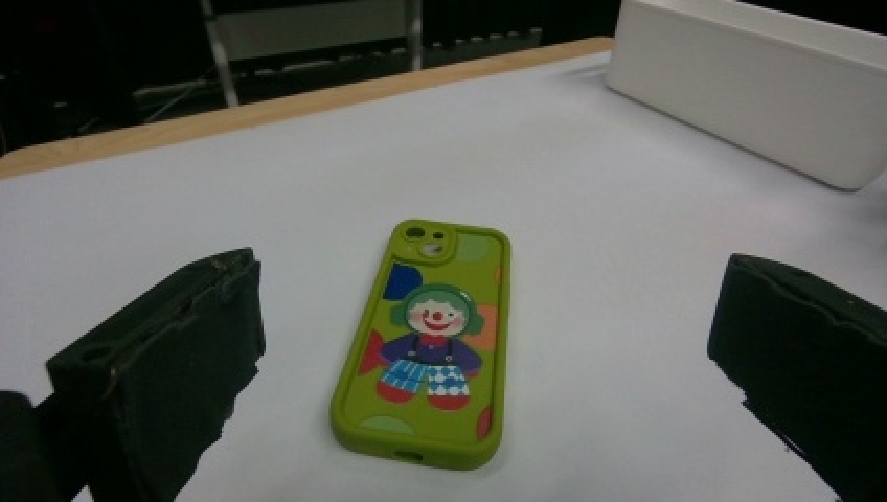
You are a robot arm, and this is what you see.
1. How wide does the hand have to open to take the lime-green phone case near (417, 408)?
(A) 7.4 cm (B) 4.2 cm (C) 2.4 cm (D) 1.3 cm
(A) 7.4 cm
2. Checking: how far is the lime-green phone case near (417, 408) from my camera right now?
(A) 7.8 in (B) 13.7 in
(A) 7.8 in
